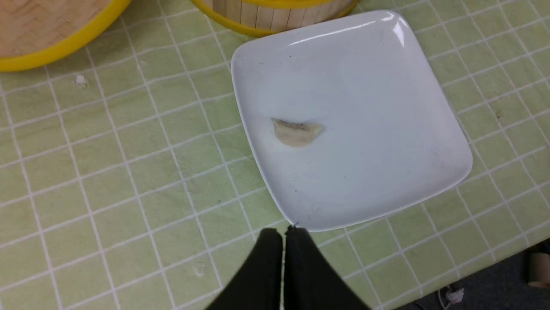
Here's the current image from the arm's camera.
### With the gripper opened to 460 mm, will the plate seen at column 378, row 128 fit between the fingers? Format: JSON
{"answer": true}

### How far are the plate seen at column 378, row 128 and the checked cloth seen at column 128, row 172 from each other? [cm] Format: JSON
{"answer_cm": 27.7}

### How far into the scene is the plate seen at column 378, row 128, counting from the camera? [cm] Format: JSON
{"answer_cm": 44.4}

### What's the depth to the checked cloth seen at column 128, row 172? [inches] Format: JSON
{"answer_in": 15.9}

